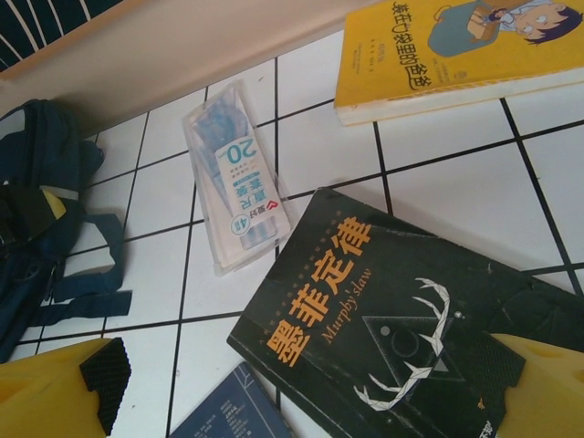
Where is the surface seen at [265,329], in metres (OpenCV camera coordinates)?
(-0.019, 0.081, 0.272)

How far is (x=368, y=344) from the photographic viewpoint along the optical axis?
236 millimetres

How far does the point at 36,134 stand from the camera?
1.447ft

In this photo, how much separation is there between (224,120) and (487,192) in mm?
281

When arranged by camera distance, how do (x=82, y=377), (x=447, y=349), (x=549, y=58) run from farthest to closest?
(x=549, y=58), (x=447, y=349), (x=82, y=377)

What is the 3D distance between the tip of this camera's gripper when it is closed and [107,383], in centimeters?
4.7

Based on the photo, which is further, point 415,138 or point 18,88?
point 18,88

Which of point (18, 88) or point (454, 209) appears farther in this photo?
point (18, 88)

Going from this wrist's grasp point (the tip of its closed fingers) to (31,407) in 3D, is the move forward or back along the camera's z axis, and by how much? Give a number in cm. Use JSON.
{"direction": "back", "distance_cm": 3.1}

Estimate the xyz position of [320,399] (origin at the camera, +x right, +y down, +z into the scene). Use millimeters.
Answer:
(19, 116, 235)

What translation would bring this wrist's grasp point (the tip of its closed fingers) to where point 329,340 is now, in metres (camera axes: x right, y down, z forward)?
(0.024, 0.047, 0.155)

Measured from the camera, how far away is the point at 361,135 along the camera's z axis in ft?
1.068

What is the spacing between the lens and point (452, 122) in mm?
292

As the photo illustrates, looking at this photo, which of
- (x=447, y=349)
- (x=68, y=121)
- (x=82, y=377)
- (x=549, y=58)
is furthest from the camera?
(x=68, y=121)

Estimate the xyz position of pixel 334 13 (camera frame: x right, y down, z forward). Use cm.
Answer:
(4.8, -23.5, 40.0)

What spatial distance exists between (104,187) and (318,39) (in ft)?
1.068

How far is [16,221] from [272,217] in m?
0.247

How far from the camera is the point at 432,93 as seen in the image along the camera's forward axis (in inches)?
11.43

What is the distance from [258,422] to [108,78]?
466mm

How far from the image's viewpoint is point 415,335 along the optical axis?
0.225 metres

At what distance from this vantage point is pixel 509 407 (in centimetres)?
7.8

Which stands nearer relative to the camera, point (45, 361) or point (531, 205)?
point (45, 361)

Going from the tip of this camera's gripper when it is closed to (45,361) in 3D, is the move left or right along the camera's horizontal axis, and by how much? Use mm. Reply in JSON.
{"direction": "left", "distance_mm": 55}

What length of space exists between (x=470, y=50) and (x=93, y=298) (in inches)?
17.16

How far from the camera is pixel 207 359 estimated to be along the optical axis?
29.9cm

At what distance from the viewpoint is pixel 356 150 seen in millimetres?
322

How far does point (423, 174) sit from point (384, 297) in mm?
106
